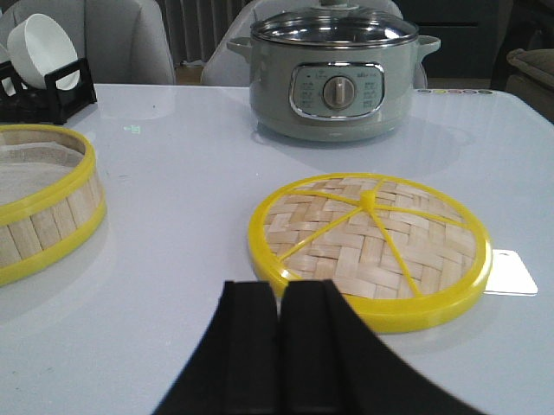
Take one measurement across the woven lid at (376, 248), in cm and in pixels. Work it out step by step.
True size ≈ 21.0 cm
Edges: (260, 206), (483, 288)
Size in pixels = √((483 − 260)² + (288 − 206)²) = 238 px
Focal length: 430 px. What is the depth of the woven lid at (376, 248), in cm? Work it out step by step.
Depth = focal length × true size / size in pixels = 430 × 21.0 / 238 = 37.9 cm
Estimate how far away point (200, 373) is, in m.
0.077
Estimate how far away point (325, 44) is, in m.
0.521
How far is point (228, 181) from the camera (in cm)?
52.1
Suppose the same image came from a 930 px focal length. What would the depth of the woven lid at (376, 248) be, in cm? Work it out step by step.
Depth = focal length × true size / size in pixels = 930 × 21.0 / 238 = 82.1 cm
